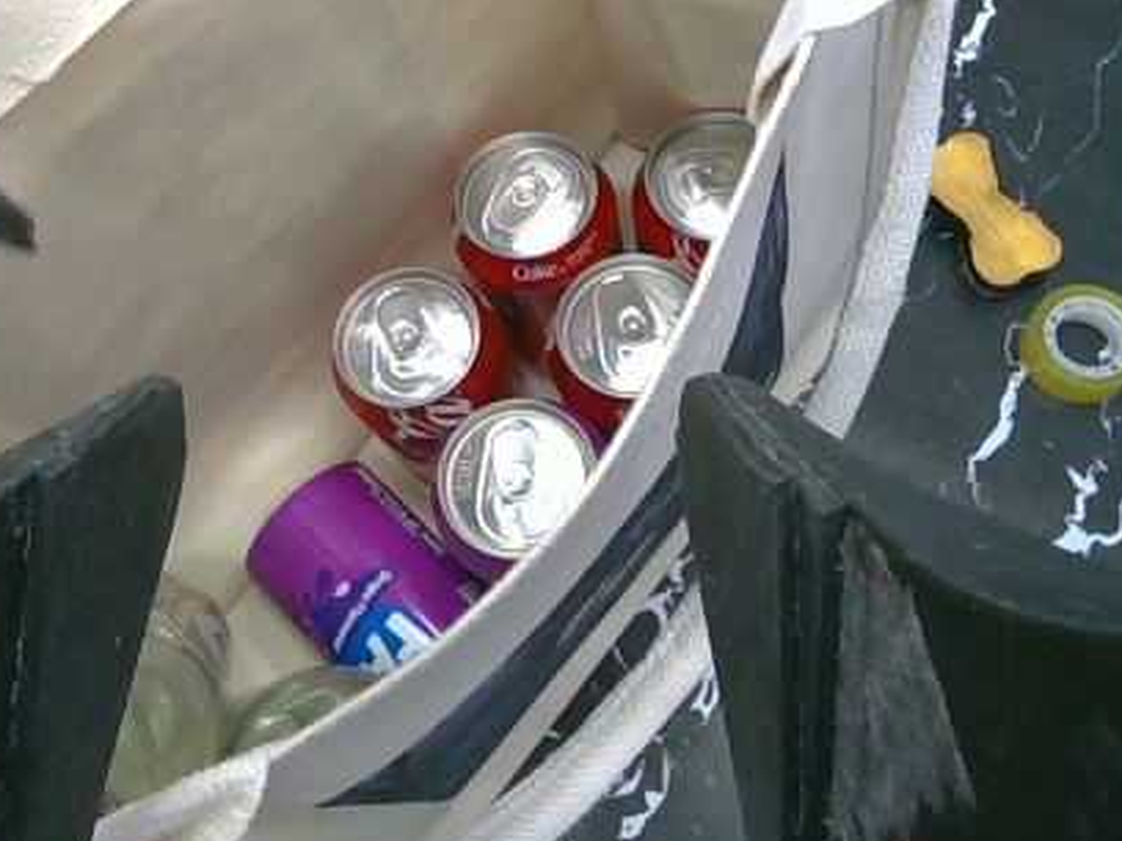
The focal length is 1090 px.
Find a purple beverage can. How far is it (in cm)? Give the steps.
Pixel: (348, 585)
Edge pixels: (300, 631), (415, 516)
Size in the image = √((415 - 300)² + (631 - 516)²) = 163 px
True size ≈ 6.1 cm
Distance = focal length · true size / size in the image = 1090 · 6.1 / 163 = 40.8 cm
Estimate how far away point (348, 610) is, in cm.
40.1
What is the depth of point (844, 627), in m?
0.089
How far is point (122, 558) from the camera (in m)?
0.125
